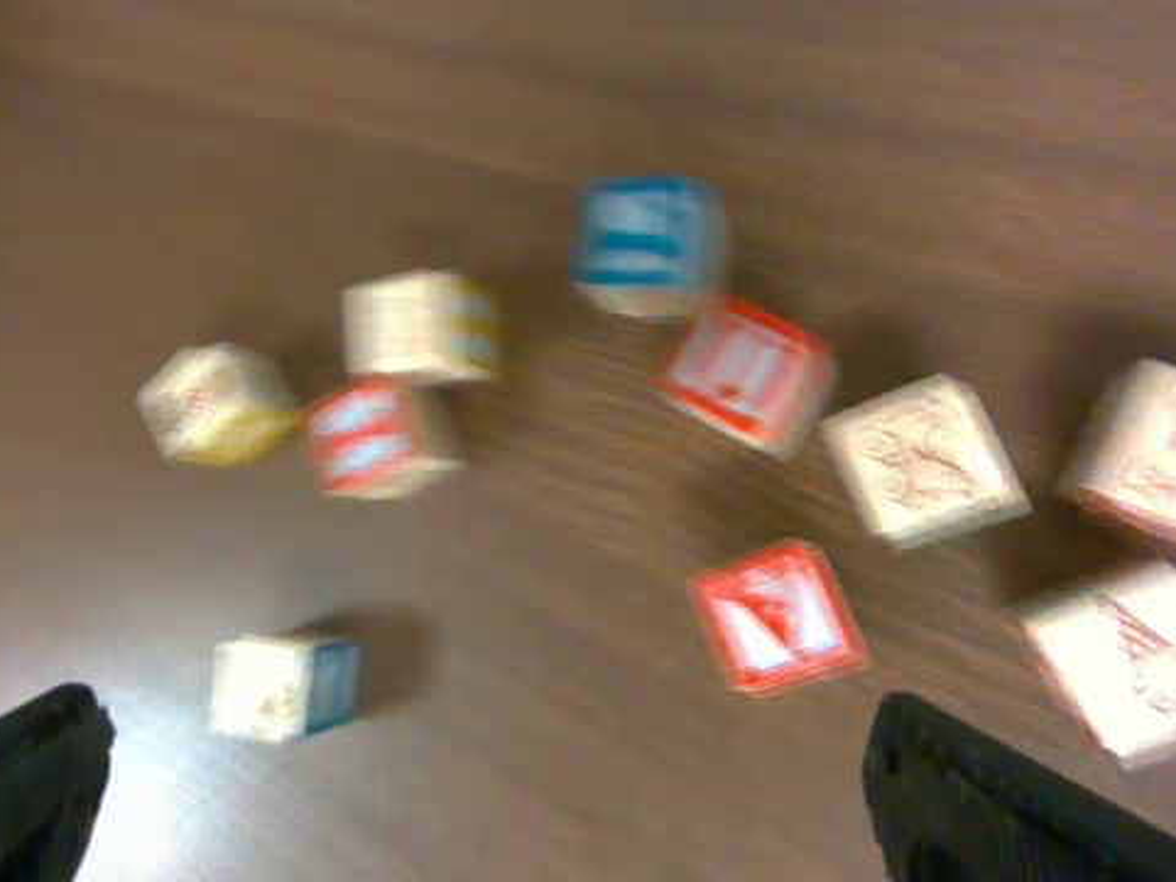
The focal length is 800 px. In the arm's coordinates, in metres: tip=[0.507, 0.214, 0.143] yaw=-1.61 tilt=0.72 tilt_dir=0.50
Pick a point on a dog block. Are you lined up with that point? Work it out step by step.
Dog block: pixel (221, 412)
Where the gripper would land if lowered vertically: (697, 639)
Error right in the image ≈ -0.159 m
Error up in the image ≈ 0.074 m
Image right, in the arm's axes = (cos(yaw), sin(yaw)) = (cos(-1.61), sin(-1.61)) = (-0.039, -0.999)
Image up, in the arm's axes = (-sin(yaw), cos(yaw)) = (0.999, -0.039)
Move = error right · image right + error up · image up = -0.159 · (-0.039, -0.999) + 0.074 · (0.999, -0.039) = (0.080, 0.156) m
Goal = tip + move = (0.507, 0.214) + (0.080, 0.156) = (0.587, 0.370) m
Distance to move = √(0.080² + 0.156²) = 0.175 m
Lined up (within 0.02 m)? 0.175 ≥ 0.02, so no
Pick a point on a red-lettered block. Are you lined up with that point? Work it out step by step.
Red-lettered block: pixel (780, 628)
Where the gripper would land if lowered vertically: (697, 639)
Error right in the image ≈ 0.025 m
Error up in the image ≈ 0.006 m
Image right, in the arm's axes = (cos(yaw), sin(yaw)) = (cos(-1.61), sin(-1.61)) = (-0.039, -0.999)
Image up, in the arm's axes = (-sin(yaw), cos(yaw)) = (0.999, -0.039)
Move = error right · image right + error up · image up = 0.025 · (-0.039, -0.999) + 0.006 · (0.999, -0.039) = (0.005, -0.025) m
Goal = tip + move = (0.507, 0.214) + (0.005, -0.025) = (0.512, 0.189) m
Distance to move = √(0.005² + (-0.025)²) = 0.025 m
Lined up (within 0.02 m)? 0.025 ≥ 0.02, so no
